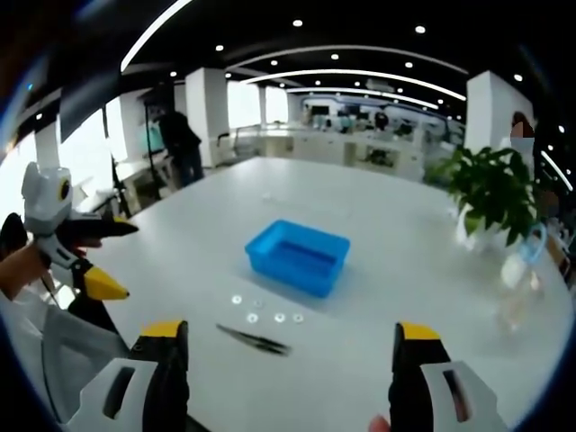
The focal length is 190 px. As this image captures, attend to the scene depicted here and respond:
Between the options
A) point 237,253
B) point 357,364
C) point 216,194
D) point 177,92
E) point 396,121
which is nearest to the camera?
point 357,364

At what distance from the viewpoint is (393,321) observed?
25.9cm

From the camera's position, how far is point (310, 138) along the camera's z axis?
101.91 inches

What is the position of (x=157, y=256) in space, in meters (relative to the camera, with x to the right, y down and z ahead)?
(-0.337, 0.068, 0.398)

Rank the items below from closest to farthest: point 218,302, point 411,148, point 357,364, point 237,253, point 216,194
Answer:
point 357,364
point 218,302
point 237,253
point 216,194
point 411,148

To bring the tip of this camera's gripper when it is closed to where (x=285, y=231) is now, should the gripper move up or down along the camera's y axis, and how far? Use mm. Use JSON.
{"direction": "up", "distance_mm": 58}

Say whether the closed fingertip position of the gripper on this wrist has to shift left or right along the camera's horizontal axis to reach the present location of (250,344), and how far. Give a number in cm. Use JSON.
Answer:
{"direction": "left", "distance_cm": 6.2}

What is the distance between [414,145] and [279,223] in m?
3.080

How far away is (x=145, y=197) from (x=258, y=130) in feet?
6.571

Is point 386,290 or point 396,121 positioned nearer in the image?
point 386,290

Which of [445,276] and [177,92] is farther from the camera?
[177,92]

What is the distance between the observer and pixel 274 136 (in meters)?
2.839

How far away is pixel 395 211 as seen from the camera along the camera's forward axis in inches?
22.60

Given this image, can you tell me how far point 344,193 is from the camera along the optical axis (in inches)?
27.21

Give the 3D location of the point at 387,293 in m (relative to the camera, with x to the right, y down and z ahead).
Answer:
(0.182, 0.119, 0.310)

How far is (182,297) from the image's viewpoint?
30.5cm

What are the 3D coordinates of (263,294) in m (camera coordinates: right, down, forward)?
(-0.047, 0.113, 0.320)

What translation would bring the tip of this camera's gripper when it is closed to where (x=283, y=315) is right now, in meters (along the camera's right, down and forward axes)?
(-0.014, 0.075, 0.160)

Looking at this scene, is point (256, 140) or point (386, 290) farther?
point (256, 140)

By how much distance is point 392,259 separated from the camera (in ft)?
1.267

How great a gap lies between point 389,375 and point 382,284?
0.592 feet

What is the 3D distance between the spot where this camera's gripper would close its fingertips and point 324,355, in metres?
0.158

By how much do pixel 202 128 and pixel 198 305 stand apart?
4.072 metres

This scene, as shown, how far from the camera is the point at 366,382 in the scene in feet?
0.598

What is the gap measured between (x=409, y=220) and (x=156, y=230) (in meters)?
0.807

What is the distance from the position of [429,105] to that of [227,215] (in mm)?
5654

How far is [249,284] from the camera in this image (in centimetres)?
33.9
